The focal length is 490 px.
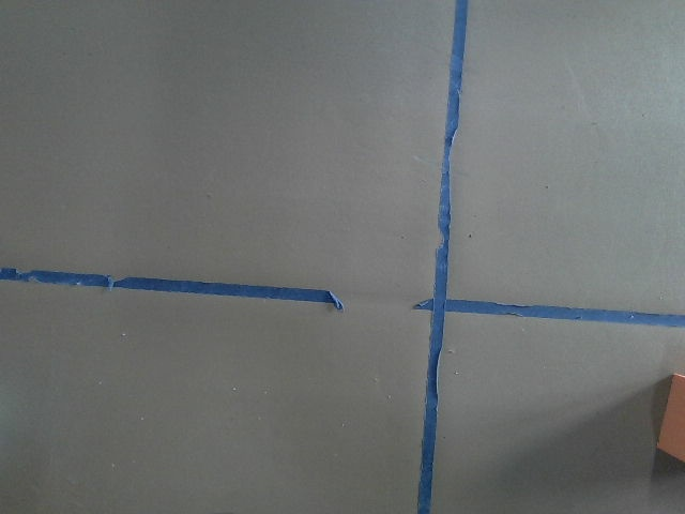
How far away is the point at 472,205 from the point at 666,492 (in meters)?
0.276

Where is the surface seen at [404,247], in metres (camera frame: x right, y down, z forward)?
(0.049, -0.006, 0.401)

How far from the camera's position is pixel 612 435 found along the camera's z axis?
1.293 feet

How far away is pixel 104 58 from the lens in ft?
1.340

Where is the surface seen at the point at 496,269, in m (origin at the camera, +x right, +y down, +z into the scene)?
(0.123, 0.011, 0.399)

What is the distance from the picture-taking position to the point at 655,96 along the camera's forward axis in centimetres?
40.0

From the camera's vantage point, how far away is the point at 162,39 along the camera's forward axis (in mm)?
408

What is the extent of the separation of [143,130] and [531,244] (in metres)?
0.329

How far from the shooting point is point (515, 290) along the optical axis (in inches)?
15.69

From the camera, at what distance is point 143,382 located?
1.320 ft

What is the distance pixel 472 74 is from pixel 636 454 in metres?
0.332

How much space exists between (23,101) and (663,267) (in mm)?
541

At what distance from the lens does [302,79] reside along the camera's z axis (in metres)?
0.405

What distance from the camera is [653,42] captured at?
1.317 ft

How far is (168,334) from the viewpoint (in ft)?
1.321

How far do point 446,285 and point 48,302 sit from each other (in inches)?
12.82

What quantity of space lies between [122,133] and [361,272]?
0.745ft

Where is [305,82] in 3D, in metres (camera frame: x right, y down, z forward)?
(-0.031, -0.141, 0.405)
